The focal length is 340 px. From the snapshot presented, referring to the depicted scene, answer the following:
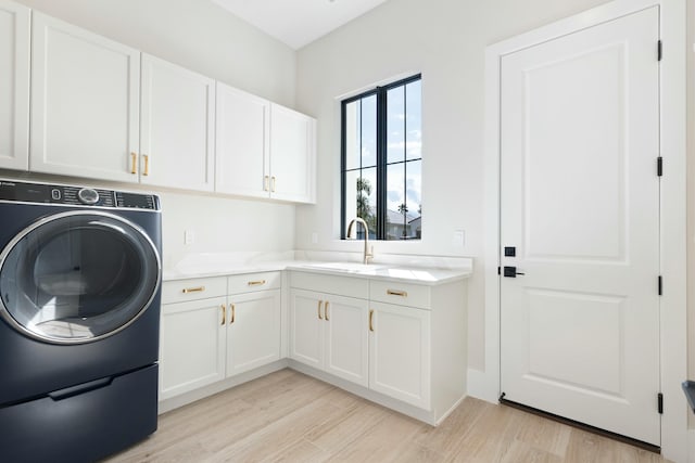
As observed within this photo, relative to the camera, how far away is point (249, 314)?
2.50 meters

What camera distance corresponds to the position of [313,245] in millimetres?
3400

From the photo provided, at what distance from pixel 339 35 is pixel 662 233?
9.51 feet

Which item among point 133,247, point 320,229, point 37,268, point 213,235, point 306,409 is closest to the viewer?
point 37,268

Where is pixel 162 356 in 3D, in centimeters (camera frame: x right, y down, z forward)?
(-111, 75, 205)

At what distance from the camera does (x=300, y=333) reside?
2689mm

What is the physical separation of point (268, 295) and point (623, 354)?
7.32 feet

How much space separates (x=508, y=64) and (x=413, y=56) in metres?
0.77

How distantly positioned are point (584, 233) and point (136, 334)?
98.3 inches

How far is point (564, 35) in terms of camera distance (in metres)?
2.01

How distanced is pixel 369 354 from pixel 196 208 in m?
1.74

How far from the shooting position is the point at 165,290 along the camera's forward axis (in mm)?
2055

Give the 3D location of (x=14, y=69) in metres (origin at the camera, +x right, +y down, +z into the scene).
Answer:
(-1.67, -0.81, 1.72)

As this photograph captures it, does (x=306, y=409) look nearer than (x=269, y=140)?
Yes

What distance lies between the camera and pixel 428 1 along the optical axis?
8.51 ft

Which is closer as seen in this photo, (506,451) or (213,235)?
(506,451)

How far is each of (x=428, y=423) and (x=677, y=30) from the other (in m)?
2.43

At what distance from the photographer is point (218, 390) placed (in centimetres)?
239

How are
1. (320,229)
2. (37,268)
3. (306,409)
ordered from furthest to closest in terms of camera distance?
(320,229), (306,409), (37,268)

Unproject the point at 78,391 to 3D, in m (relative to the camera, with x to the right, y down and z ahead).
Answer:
(-1.23, 0.74, 1.58)

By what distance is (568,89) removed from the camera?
6.59ft

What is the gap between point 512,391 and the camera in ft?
7.18
